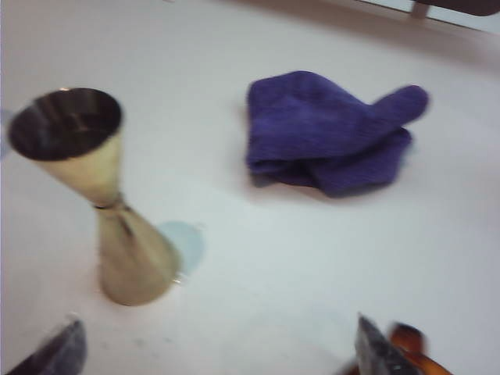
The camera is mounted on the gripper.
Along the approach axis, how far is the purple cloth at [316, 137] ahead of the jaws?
about 181 mm

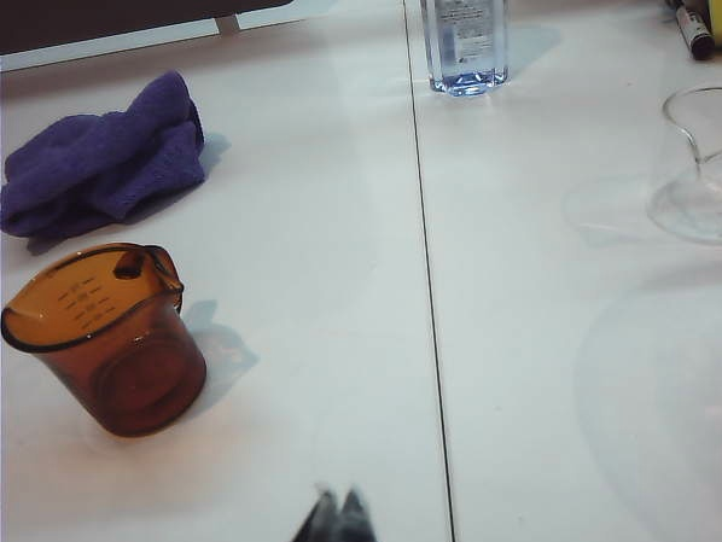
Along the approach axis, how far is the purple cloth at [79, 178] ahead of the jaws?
about 257 mm

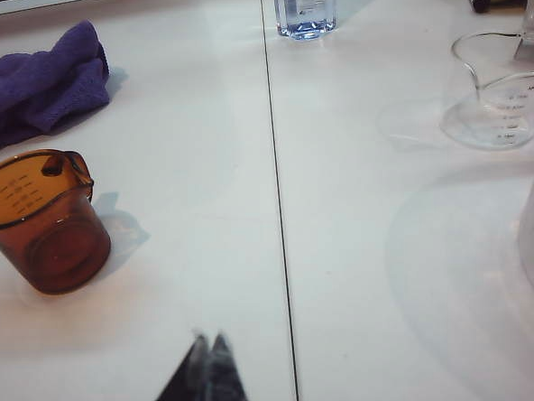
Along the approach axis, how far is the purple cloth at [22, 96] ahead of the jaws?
about 260 mm

